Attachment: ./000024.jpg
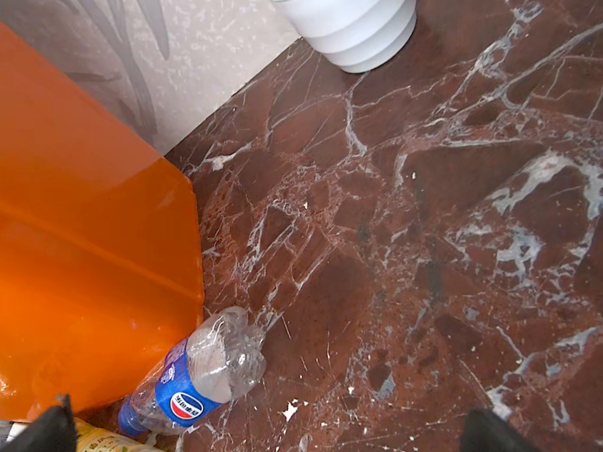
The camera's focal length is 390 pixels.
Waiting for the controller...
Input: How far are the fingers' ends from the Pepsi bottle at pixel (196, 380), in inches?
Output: 9.0 inches in a straight line.
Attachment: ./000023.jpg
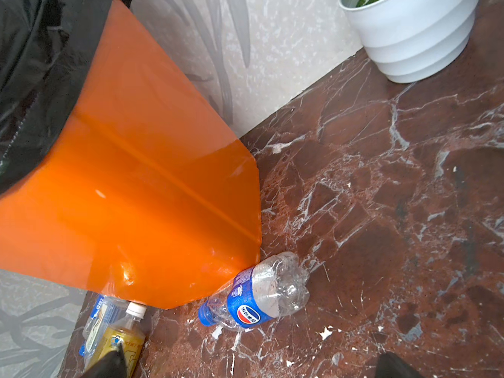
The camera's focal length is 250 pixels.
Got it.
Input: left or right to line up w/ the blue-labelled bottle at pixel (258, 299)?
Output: My answer: right.
